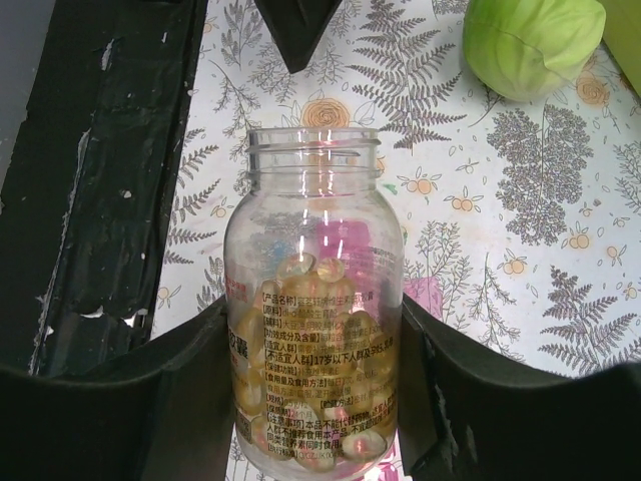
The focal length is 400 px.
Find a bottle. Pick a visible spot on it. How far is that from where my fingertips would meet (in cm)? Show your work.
Where the fingertips would meet: at (317, 295), depth ≈ 14.9 cm
Bottle: at (314, 237), depth ≈ 9.7 cm
Ahead = object depth − fingertip depth = 9.7 − 14.9 = -5.2 cm
Right of the fingertips ≈ 0.0 cm
Down from the fingertips ≈ -2.1 cm
Straight-line distance = √(ahead² + right² + down²) = √((-5.2)² + 0.0² + (-2.1)²) = 5.6 cm
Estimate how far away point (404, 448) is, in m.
0.12
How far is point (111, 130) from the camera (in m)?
0.32
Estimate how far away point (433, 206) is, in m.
0.31
